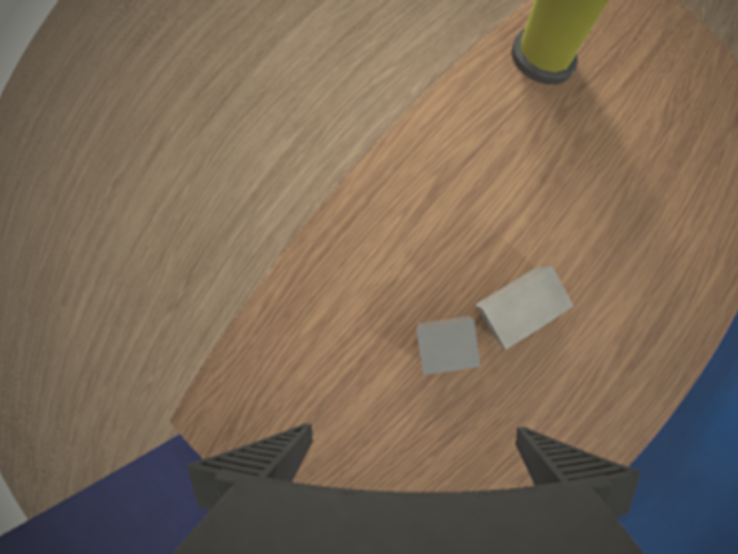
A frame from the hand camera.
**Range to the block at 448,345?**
13.4 inches.

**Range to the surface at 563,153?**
14.1 inches.

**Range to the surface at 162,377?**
48.4 inches.

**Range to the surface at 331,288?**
16.2 inches.

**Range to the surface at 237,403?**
17.2 inches.

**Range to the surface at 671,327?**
12.9 inches.

